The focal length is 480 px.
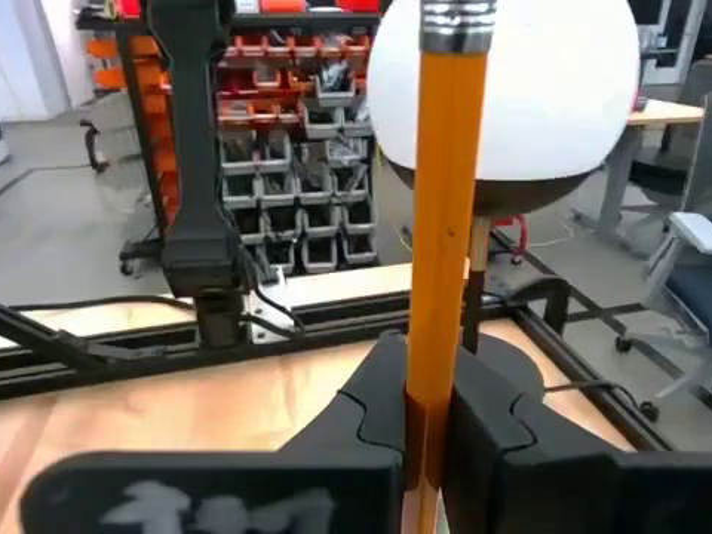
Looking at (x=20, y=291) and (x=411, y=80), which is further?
(x=20, y=291)

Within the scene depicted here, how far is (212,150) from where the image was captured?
50.1 centimetres

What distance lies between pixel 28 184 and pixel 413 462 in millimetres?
4823

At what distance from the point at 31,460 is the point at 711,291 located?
1740mm

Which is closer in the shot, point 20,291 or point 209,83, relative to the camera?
point 209,83

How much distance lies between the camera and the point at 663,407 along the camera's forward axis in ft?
5.232

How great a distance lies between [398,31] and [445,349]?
310 millimetres

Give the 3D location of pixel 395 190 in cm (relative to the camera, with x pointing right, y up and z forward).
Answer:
(27.4, 52.6, 331.9)

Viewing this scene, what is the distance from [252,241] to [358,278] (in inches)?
58.89

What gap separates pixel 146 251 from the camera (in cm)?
259.7

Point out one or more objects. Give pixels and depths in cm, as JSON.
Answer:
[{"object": "pencil", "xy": [447, 223], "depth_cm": 6.4}]

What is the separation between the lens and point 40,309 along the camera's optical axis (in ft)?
2.177

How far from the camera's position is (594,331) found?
1.981 meters

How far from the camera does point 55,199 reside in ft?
11.918

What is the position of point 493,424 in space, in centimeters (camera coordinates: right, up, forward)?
(1.8, -2.1, 6.4)

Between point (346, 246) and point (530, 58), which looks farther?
point (346, 246)

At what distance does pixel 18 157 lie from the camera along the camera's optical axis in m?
4.561

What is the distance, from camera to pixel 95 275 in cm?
252.0
